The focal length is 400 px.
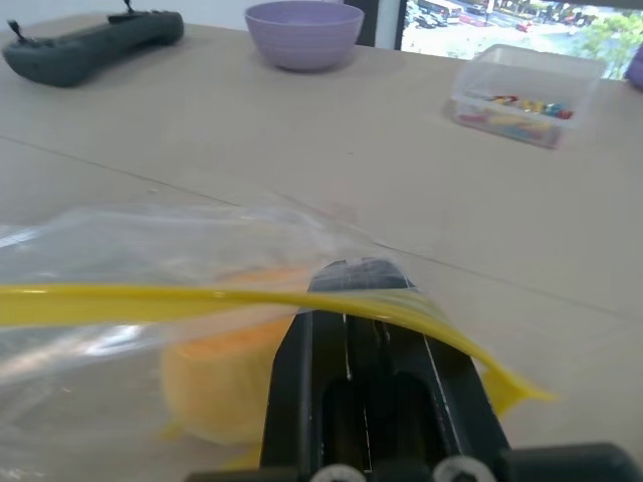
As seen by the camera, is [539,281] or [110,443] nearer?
[110,443]

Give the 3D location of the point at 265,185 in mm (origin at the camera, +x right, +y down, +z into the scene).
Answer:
(-31, -35, 245)

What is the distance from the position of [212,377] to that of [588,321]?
167 millimetres

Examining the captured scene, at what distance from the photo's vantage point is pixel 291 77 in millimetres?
395

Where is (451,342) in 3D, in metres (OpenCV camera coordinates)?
(0.022, 0.016, 0.064)

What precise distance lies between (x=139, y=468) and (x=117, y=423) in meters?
0.017

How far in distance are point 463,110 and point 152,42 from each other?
0.380 m

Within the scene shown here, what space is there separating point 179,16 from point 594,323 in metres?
0.545

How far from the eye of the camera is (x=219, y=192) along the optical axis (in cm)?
23.7

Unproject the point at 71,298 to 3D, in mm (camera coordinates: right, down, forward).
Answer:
(-59, 14, 95)

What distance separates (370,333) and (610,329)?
164mm

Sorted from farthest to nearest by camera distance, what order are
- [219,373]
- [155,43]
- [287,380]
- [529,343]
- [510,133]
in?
1. [155,43]
2. [510,133]
3. [529,343]
4. [219,373]
5. [287,380]

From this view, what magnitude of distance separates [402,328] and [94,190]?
23.6cm

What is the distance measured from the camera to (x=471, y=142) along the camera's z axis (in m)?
0.311

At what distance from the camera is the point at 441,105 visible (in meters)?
0.363

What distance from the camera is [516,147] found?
0.309 metres

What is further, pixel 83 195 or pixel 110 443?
pixel 83 195

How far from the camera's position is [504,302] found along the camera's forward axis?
18.3 cm

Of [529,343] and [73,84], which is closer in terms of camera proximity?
[529,343]

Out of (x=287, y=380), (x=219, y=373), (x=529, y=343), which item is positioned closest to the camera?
(x=287, y=380)

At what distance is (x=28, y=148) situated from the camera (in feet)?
0.917

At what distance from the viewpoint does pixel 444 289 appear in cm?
18.7

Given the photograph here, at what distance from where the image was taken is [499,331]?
0.169 m
